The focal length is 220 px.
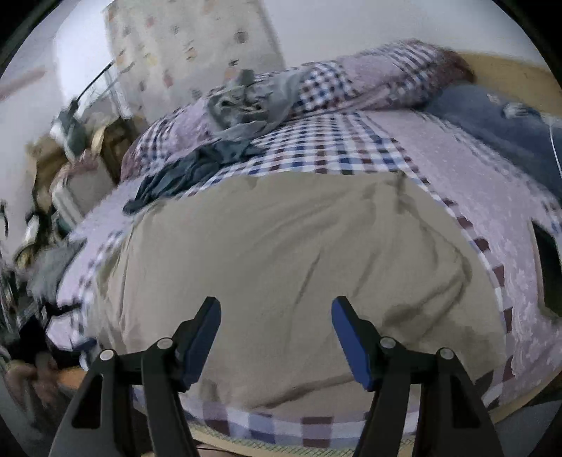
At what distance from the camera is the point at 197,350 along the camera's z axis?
0.244ft

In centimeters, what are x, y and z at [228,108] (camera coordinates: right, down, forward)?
(-17.4, -48.4, 65.2)

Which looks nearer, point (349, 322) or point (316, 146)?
point (349, 322)

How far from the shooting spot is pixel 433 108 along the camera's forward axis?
2.033 feet

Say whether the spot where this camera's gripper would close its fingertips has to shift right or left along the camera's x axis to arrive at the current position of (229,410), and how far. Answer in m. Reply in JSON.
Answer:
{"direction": "left", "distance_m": 0.040}

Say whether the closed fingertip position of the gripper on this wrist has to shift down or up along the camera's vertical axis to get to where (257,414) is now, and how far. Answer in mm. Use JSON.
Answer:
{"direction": "down", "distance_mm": 96}

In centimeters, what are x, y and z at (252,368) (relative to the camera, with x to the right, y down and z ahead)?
(-1.9, 9.7, 14.9)

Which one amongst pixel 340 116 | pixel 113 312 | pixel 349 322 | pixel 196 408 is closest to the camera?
pixel 349 322

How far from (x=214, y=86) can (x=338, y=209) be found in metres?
1.385

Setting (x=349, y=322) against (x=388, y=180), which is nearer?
(x=349, y=322)

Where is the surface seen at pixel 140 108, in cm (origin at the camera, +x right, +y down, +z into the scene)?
(-107.3, -106.6, 119.0)

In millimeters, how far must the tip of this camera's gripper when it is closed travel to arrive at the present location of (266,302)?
61

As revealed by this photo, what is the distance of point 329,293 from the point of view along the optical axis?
178 mm

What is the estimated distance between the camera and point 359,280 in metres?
0.176

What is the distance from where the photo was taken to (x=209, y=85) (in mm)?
1096

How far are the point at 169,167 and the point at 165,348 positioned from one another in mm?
601

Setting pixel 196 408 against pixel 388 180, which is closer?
pixel 196 408

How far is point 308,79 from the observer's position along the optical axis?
0.700 meters

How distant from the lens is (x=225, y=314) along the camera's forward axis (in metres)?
0.188

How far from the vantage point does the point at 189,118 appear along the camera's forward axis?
82.5 cm

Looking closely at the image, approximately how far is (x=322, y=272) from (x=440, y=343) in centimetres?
12.5

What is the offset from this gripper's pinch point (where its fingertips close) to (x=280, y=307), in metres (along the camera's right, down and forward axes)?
(0.002, 0.018, 0.051)

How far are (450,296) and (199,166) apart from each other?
59.5cm

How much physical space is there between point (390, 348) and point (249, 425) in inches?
5.39

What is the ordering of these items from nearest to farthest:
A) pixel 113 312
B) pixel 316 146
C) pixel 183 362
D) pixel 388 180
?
1. pixel 183 362
2. pixel 113 312
3. pixel 388 180
4. pixel 316 146

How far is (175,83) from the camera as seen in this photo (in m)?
1.077

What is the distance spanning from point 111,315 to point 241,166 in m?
0.440
